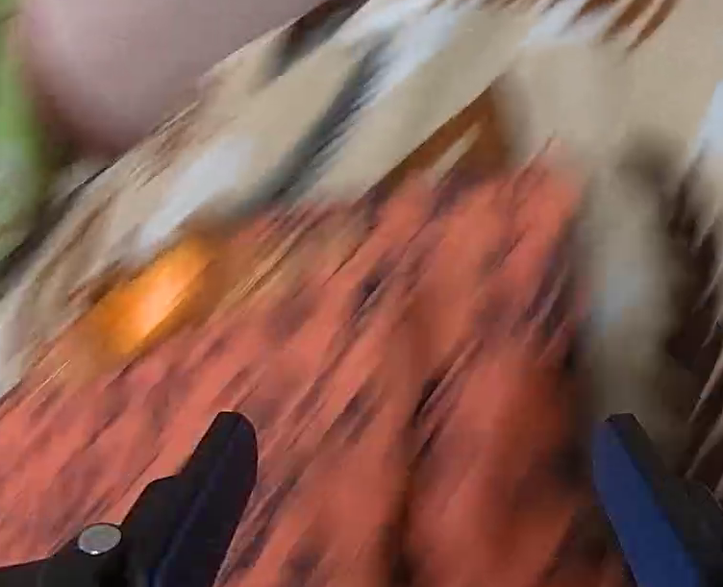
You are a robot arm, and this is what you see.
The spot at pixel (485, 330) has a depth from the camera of eighteen centimetres.
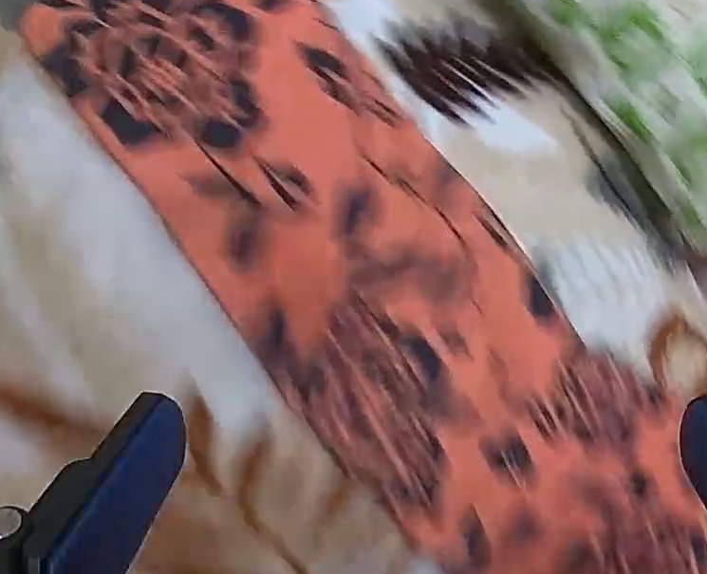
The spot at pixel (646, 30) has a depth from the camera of twenty-seven centimetres.
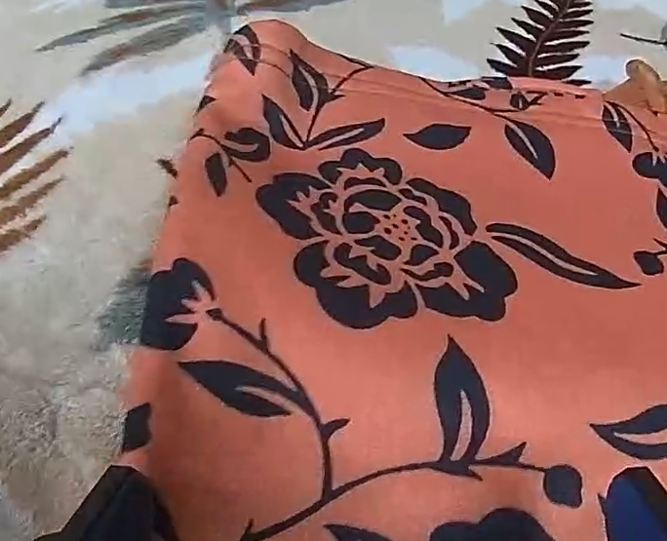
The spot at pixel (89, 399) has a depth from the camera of sixteen centimetres.
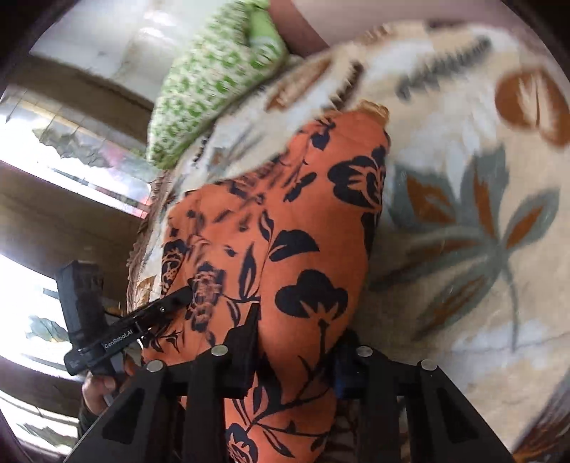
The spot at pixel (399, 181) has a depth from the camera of thirteen centimetres.
